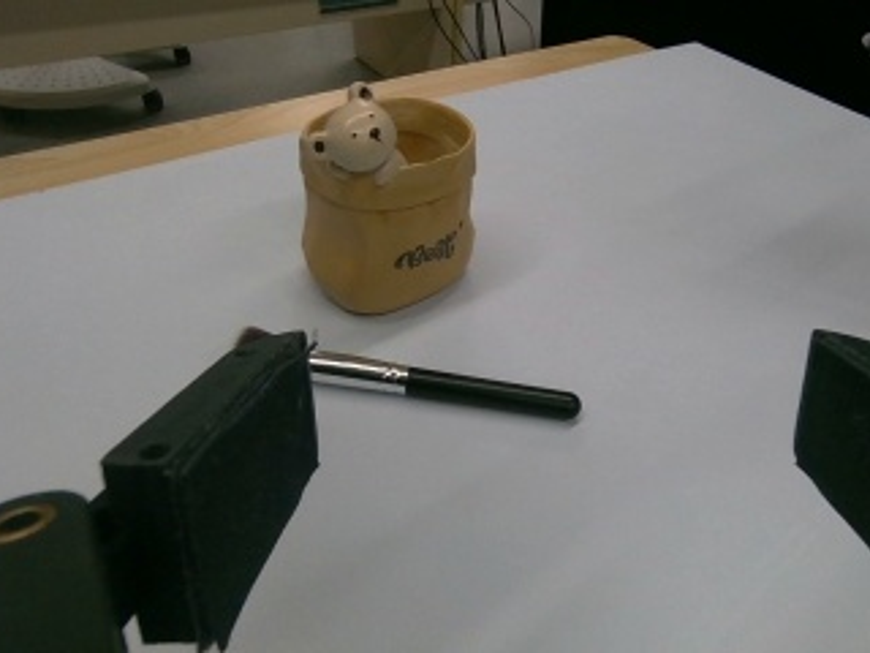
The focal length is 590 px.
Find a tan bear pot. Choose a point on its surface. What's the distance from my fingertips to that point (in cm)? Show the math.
Where the fingertips would meet: at (546, 365), depth ≈ 11.4 cm
Tan bear pot: at (387, 235), depth ≈ 25.7 cm
Forward = object depth − fingertip depth = 25.7 − 11.4 = 14.3 cm
Right of the fingertips ≈ -5.7 cm
Down from the fingertips ≈ -4.7 cm
Distance = √(forward² + right² + down²) = √(14.3² + (-5.7)² + (-4.7)²) = 16.1 cm
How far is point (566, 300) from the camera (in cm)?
30.8
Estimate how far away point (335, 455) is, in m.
0.231
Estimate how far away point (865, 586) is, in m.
0.209
